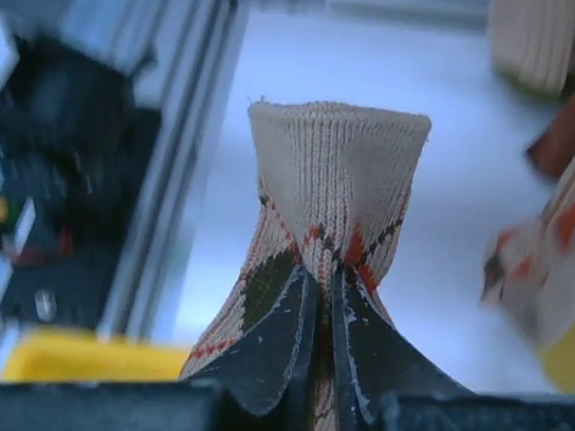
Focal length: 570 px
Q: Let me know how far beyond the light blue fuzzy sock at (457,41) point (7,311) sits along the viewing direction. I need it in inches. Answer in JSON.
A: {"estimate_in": null}
